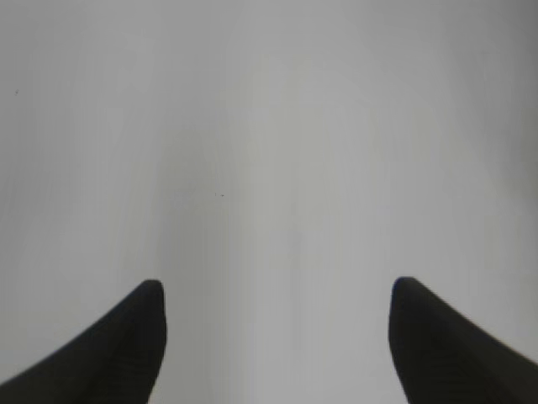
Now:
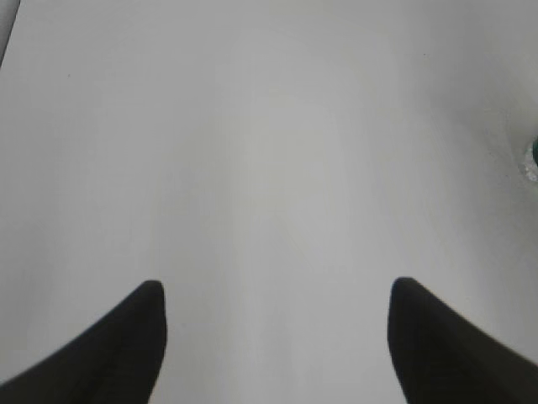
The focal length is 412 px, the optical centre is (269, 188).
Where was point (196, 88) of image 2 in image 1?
[185, 105]
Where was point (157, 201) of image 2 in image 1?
[146, 273]
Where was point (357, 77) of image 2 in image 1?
[398, 84]
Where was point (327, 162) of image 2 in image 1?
[351, 217]
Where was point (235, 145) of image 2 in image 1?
[238, 192]
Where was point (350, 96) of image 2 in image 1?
[386, 115]
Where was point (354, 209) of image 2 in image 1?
[381, 282]
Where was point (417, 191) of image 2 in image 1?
[459, 258]
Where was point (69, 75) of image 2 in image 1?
[19, 86]
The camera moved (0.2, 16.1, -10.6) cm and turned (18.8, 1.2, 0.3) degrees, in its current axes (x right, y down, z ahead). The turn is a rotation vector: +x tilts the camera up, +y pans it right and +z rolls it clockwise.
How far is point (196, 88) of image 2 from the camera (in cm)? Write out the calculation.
Match in image 1: (185, 105)
Lens distortion: small
Without the rotation = (185, 105) rotated by (-18.8, -1.2, -0.3) degrees = (177, 242)
Disparity in y = 242 - 88 = 154 px
Pixels from centre = 242 - 188 = 54 px
Depth = (focal length * move down - pixels from centre * move ahead) / disparity = (412 * 16.1 - 54 * (-10.6)) / 154 = (6633.2 - (-572.4)) / 154 = 7205.6 / 154 = 46.8 cm
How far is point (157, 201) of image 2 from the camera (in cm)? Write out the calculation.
Match in image 1: (146, 273)
Lens distortion: small
Without the rotation = (146, 273) rotated by (-18.8, -1.2, -0.3) degrees = (120, 432)
Disparity in y = 432 - 201 = 231 px
Pixels from centre = 432 - 188 = 244 px
Depth = (focal length * move down - pixels from centre * move ahead) / disparity = (412 * 16.1 - 244 * (-10.6)) / 231 = (6633.2 - (-2586.4)) / 231 = 9219.6 / 231 = 39.9 cm
